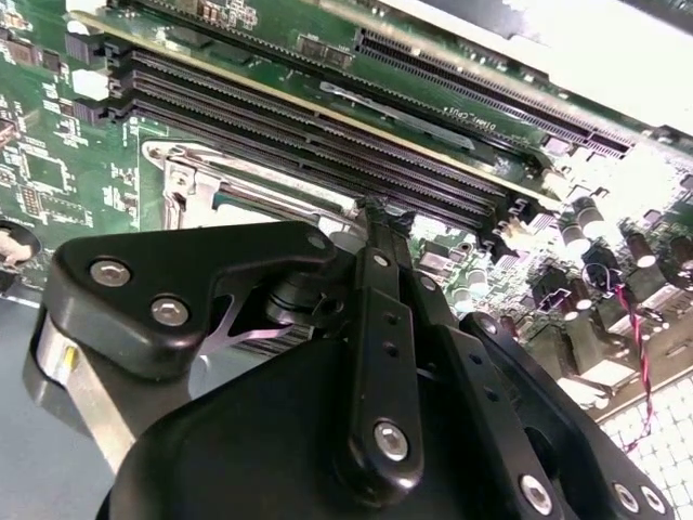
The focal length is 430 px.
Query: For this image, determine the depth of point x=603, y=454. Round it. Spell it out.
Result: eight centimetres
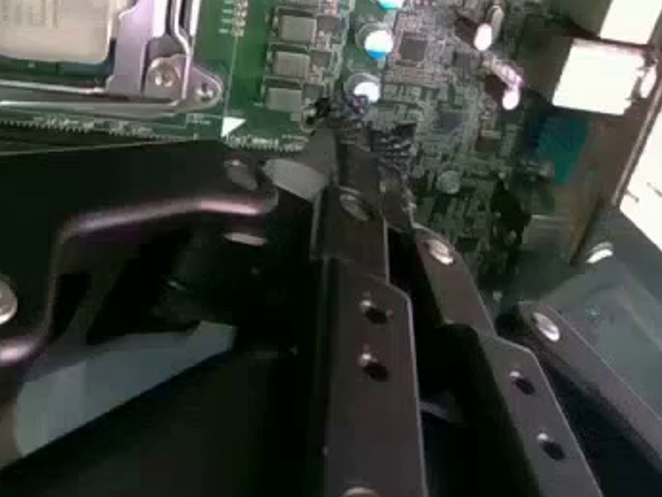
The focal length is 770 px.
Query: For this image, determine the depth of point x=313, y=446. Round it. Spell it out.
Result: seven centimetres
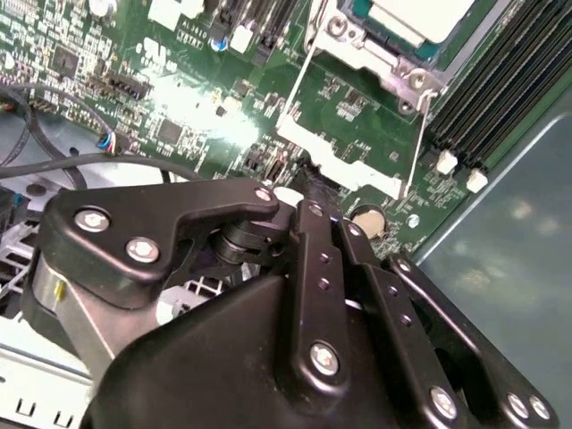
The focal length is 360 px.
Query: For this image, determine the depth of point x=425, y=280. Round it. Spell it out.
Result: twelve centimetres
